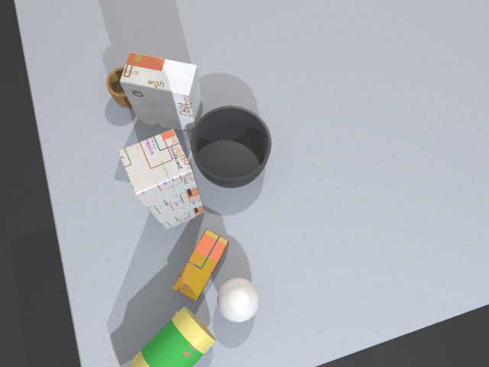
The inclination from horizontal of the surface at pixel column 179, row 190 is 90 degrees.
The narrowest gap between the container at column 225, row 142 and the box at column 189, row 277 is 5 cm.
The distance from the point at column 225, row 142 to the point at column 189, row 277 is 15 cm.
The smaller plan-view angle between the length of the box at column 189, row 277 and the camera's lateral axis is 62 degrees.
